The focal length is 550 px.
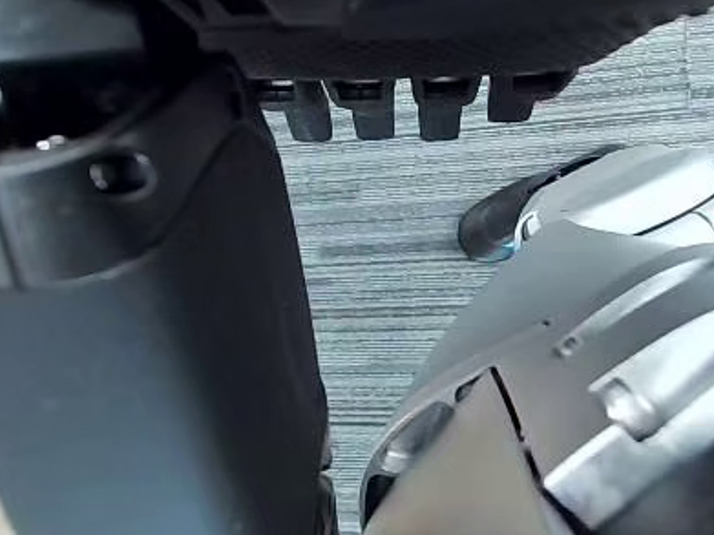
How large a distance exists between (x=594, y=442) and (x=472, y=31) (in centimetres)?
5.5

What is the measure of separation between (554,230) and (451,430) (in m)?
0.08

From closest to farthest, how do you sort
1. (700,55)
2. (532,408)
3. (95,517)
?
1. (95,517)
2. (532,408)
3. (700,55)

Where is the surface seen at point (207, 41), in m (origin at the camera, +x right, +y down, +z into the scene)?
(-0.017, -0.025, 0.060)

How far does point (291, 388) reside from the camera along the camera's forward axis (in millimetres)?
72

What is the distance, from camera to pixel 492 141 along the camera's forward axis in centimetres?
55.3

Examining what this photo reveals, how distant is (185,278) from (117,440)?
0.058 ft

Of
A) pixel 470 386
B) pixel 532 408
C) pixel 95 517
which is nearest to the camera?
pixel 95 517

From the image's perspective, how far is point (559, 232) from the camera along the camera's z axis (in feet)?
0.51

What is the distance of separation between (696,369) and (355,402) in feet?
1.83

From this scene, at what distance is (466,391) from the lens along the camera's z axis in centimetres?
11.0

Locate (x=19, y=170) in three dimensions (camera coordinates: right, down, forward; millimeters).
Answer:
(-27, -8, 45)

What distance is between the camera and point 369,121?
0.12 m

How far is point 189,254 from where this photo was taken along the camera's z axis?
0.176 ft

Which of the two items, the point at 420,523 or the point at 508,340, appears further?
the point at 508,340

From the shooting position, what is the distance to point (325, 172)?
1.963ft

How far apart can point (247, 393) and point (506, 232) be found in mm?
461

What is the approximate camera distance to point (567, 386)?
0.280ft

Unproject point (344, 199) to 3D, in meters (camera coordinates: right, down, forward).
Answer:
(-0.014, -0.074, 0.596)

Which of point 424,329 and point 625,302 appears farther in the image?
point 424,329

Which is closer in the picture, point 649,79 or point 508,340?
point 508,340

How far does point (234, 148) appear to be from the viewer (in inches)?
2.40

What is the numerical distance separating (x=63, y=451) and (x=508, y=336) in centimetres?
8.3
